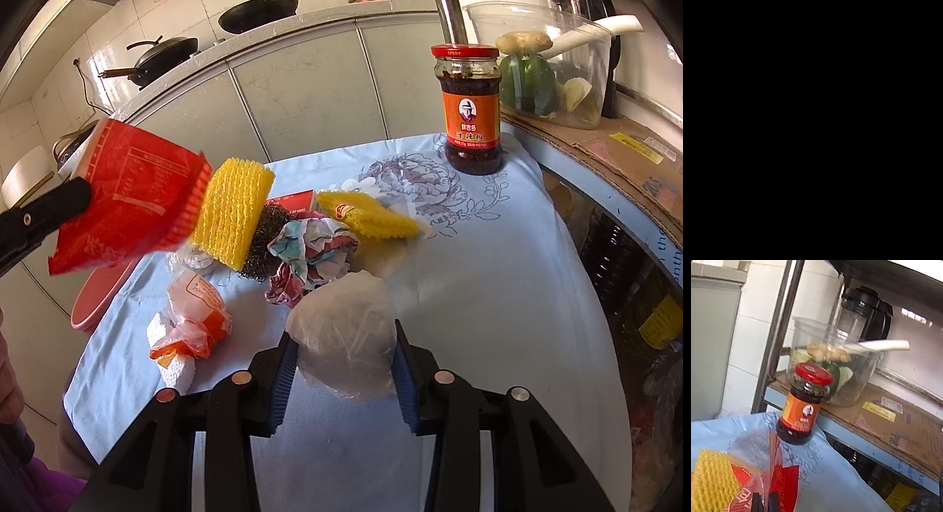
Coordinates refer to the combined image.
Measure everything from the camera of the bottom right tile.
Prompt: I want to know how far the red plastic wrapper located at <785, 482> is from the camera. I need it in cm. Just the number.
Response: 13.9

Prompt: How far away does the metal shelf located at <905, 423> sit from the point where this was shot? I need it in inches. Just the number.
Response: 23.8

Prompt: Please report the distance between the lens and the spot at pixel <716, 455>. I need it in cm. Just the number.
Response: 20.7

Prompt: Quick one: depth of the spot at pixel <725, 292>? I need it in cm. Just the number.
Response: 92.2

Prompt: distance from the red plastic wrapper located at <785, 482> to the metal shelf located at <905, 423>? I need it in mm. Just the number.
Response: 529

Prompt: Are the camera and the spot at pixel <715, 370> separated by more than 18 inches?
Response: Yes

